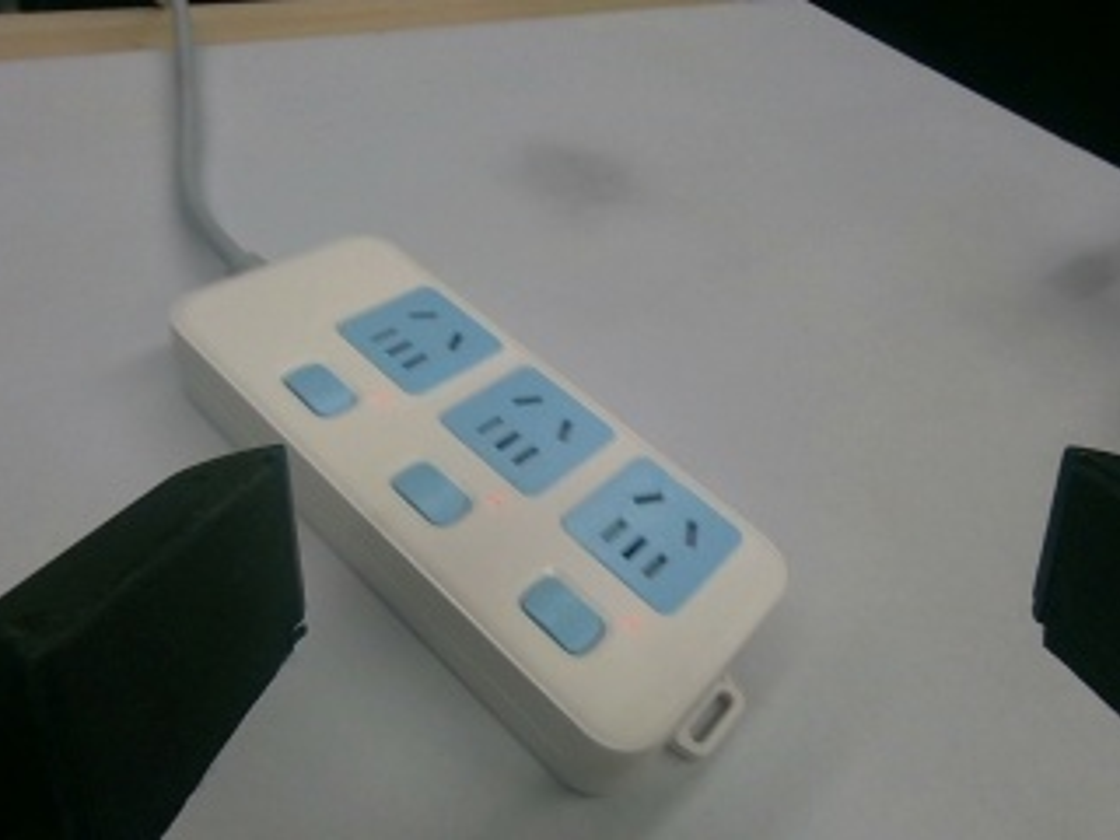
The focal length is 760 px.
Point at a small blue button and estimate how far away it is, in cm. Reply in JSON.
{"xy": [565, 617], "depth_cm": 16.4}
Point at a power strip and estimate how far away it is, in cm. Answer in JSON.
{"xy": [568, 568], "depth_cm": 17.2}
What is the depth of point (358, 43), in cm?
38.6
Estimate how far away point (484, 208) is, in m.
0.31
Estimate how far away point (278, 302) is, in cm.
20.8
